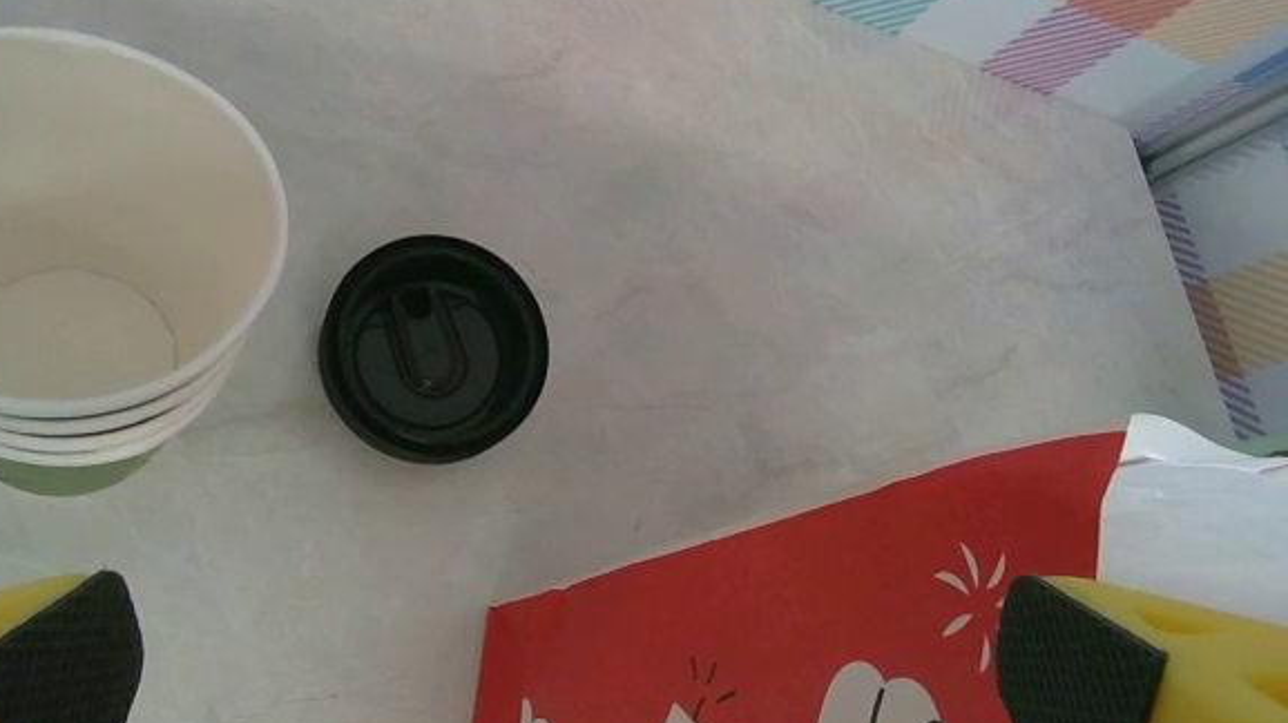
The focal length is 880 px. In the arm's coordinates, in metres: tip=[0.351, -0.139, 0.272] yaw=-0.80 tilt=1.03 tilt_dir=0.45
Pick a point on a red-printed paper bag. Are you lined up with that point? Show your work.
Red-printed paper bag: at (753, 670)
Going straight down, the gripper lands at: (206, 720)
Error right in the image ≈ 0.098 m
Error up in the image ≈ 0.006 m
Image right, in the arm's axes = (cos(yaw), sin(yaw)) = (cos(-0.80), sin(-0.80)) = (0.697, -0.717)
Image up, in the arm's axes = (-sin(yaw), cos(yaw)) = (0.717, 0.697)
Move = error right × image right + error up × image up = 0.098 × (0.697, -0.717) + 0.006 × (0.717, 0.697) = (0.073, -0.066) m
Target = tip + move = (0.351, -0.139) + (0.073, -0.066) = (0.424, -0.205) m
Length of the move = √(0.073² + (-0.066)²) = 0.098 m
Lined up (within 0.02 m)? 0.098 ≥ 0.02, so no
